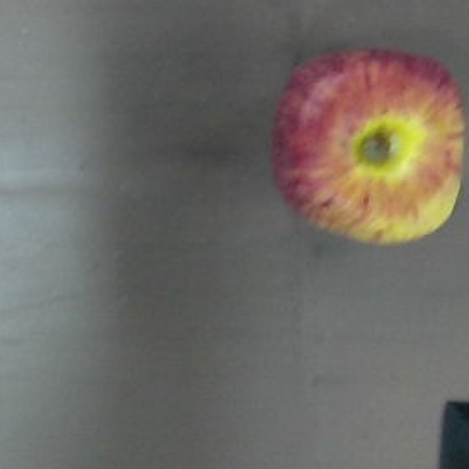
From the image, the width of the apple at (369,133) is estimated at 6.4 centimeters.
